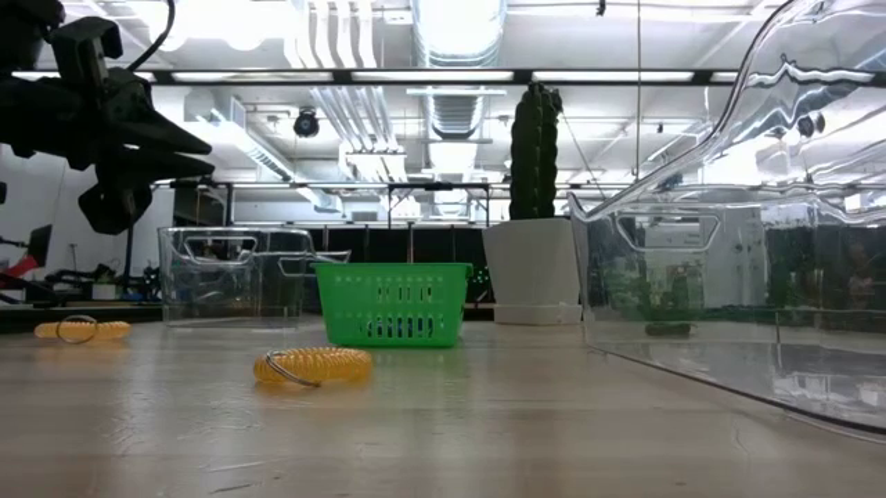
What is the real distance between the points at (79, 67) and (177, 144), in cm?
8.4
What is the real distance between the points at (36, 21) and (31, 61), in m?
0.036
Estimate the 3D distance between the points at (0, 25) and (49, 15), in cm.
3.8
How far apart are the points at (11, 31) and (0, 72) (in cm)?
3.5
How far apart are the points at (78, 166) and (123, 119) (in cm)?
5.9
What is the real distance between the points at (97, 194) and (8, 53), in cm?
12.7
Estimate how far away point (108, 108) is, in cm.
35.4
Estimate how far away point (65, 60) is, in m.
0.320
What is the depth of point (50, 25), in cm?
39.2
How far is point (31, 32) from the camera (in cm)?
37.6
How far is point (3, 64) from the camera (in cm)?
38.5
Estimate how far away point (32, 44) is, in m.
0.379
